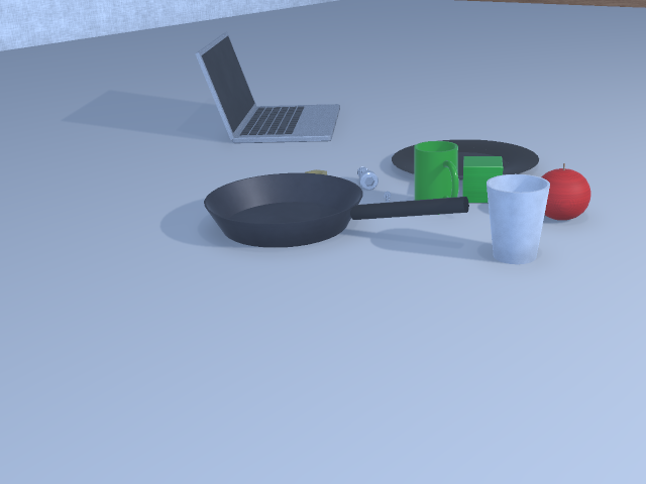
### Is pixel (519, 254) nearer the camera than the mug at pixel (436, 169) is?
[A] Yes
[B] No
[A] Yes

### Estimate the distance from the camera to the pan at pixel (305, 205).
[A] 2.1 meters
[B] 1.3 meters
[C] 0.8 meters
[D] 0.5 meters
[B] 1.3 meters

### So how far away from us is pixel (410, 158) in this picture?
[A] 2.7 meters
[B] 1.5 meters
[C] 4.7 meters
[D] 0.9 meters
[B] 1.5 meters

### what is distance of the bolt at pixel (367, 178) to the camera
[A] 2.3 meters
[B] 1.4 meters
[B] 1.4 meters

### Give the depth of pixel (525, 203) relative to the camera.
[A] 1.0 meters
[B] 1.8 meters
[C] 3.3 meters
[A] 1.0 meters

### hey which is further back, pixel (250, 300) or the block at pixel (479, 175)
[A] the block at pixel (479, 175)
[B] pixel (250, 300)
[A] the block at pixel (479, 175)

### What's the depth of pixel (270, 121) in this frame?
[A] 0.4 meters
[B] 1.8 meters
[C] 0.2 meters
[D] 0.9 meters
[B] 1.8 meters

